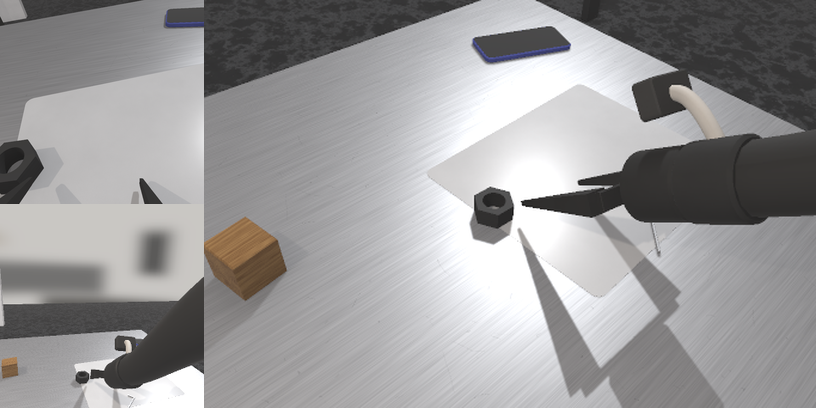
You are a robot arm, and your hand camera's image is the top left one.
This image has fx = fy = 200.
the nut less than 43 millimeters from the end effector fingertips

No

